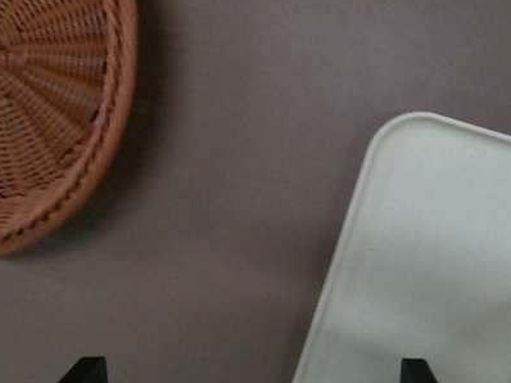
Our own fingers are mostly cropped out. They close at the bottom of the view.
If I wanted my jaws lined up with the tray at <469, 225>, how far would I slide sideways? Roughly is fine. Don't use digits.
Answer:
right five inches
How far forward must the end effector still travel before its fingertips come level with the tray at <469, 225>? Roughly is fine. Don't use digits.
Answer:
six inches
